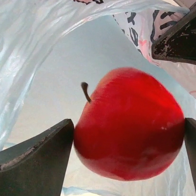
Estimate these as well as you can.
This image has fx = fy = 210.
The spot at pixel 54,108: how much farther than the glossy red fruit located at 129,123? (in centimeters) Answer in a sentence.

The extra depth of the spot at pixel 54,108 over the glossy red fruit located at 129,123 is 27.8 centimetres.

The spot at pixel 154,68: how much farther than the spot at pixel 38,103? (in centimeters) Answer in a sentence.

The extra depth of the spot at pixel 154,68 over the spot at pixel 38,103 is 6.5 centimetres.

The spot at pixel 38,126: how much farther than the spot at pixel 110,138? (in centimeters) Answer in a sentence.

The extra depth of the spot at pixel 38,126 over the spot at pixel 110,138 is 26.3 centimetres.

